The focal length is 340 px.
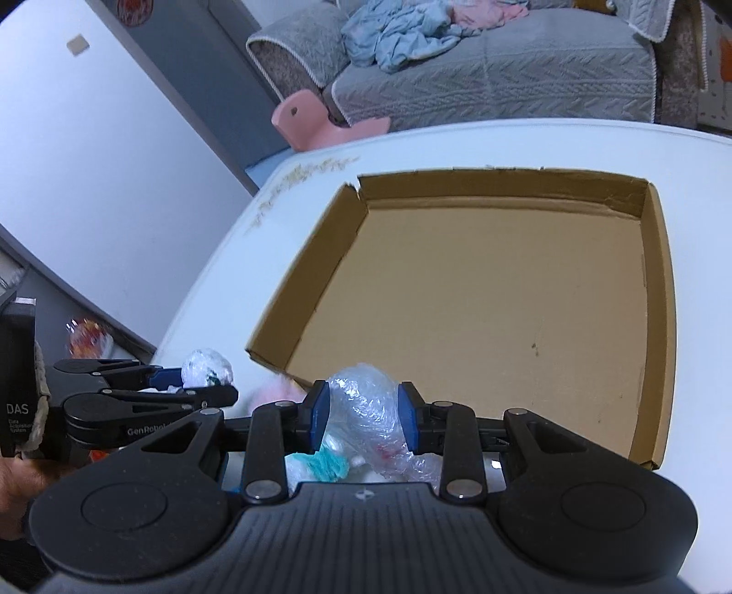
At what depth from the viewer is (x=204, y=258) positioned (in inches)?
51.79

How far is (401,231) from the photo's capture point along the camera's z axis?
35.0 cm

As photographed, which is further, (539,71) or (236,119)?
(236,119)

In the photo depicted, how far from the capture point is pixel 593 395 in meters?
0.18

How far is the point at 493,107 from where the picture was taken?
89.8 cm

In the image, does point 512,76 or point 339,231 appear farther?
point 512,76

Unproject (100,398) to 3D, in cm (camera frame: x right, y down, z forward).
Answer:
(-15.9, 5.2, 15.5)

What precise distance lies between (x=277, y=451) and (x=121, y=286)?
128.8 centimetres

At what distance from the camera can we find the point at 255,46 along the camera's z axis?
3.087 feet

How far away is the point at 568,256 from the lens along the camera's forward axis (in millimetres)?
242

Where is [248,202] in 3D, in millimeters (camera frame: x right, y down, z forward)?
(-537, -516, 1474)

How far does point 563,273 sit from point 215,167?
1.46 meters

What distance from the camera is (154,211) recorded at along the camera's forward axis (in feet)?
3.59

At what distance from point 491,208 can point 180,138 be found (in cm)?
134.7

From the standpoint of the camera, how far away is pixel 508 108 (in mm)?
878

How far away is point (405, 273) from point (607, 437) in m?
0.22

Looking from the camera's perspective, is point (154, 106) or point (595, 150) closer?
point (595, 150)
